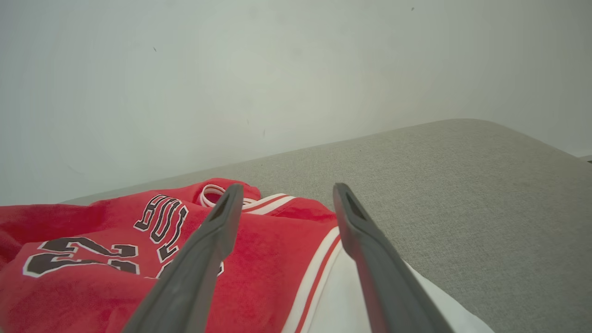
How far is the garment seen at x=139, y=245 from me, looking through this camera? 240 mm.
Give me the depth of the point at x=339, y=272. 176 mm.
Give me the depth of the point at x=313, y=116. 568 mm.
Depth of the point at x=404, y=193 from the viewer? 257 mm.
